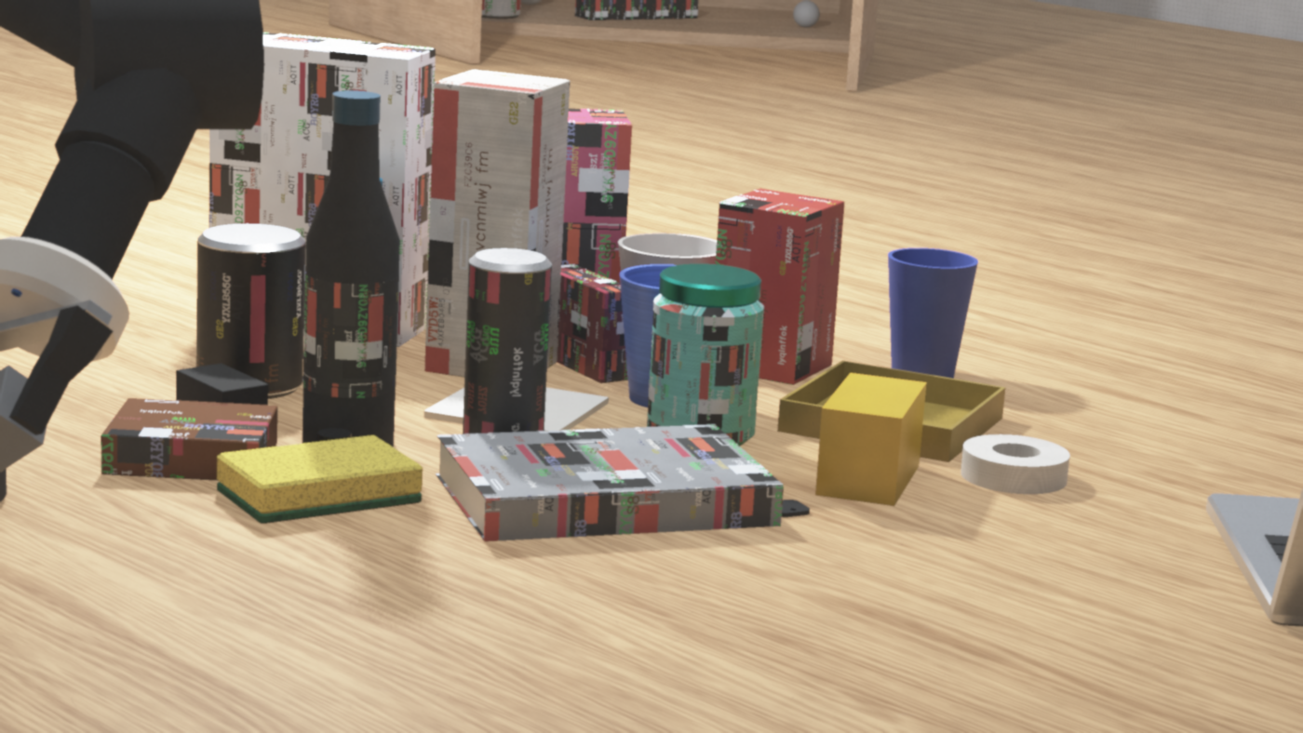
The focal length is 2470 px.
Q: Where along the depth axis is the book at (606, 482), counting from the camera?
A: It's roughly 1.49 metres from the lens.
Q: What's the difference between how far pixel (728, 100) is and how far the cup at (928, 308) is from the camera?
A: The gap is 1.26 metres.
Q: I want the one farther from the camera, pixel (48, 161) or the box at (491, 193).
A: Pixel (48, 161) is farther.
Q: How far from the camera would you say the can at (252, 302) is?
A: About 1.69 metres.
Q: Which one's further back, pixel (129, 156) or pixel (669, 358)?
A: Pixel (669, 358) lies farther out.
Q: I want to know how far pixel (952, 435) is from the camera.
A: Estimated at 1.66 metres.
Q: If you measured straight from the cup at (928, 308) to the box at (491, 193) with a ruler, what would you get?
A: The distance is about 0.34 metres.
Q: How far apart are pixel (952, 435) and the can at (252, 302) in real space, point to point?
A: Just about 0.48 metres.
